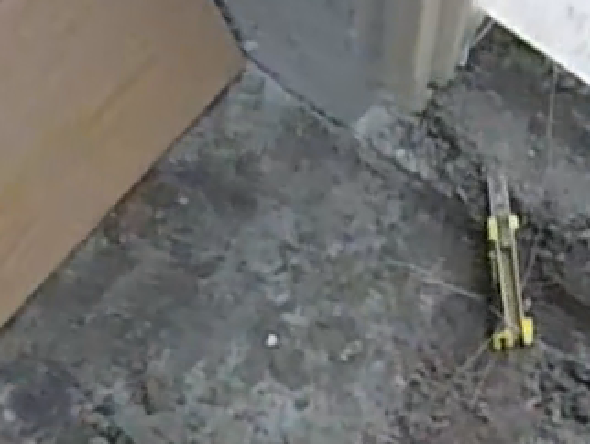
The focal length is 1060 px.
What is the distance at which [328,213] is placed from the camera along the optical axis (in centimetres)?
106.5

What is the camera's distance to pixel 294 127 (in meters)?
1.08

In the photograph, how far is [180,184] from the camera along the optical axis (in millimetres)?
1069

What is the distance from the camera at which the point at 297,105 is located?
108.6cm

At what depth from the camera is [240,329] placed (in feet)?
3.42

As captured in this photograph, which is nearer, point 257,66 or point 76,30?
point 76,30

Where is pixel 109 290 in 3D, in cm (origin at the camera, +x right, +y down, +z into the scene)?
(-18.1, 6.7, 105.8)

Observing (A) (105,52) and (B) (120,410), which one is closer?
(A) (105,52)

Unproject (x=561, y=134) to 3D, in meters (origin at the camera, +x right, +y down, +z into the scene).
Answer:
(0.252, -0.082, 0.986)

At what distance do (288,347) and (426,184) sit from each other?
0.21m

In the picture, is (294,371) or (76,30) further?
(294,371)

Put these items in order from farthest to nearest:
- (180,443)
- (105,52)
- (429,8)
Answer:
(180,443)
(105,52)
(429,8)

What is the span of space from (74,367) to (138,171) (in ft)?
0.66

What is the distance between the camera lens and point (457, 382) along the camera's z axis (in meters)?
1.01

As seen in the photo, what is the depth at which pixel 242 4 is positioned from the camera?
0.97 metres

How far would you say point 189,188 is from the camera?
1.07 metres

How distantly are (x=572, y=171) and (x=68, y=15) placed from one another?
0.47 meters

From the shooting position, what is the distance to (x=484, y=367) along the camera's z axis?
3.317ft

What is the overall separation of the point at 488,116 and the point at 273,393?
336 mm

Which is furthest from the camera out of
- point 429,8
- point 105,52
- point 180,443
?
point 180,443

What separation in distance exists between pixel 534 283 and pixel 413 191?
0.499 feet

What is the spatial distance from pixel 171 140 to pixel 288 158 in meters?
0.12

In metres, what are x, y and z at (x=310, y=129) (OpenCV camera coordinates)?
(0.016, -0.094, 1.079)
